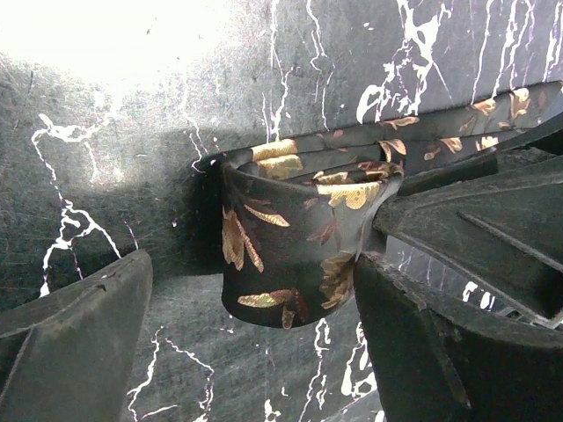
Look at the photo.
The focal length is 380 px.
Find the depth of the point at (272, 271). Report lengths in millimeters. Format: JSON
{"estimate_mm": 134}
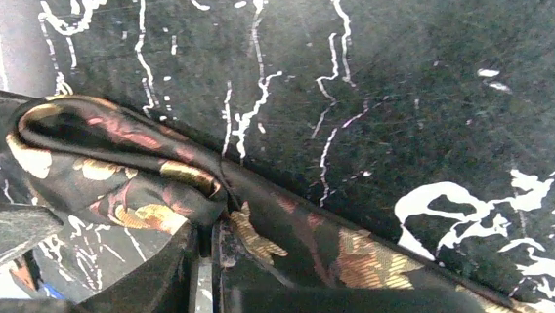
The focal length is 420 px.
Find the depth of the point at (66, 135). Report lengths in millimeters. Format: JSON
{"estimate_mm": 141}
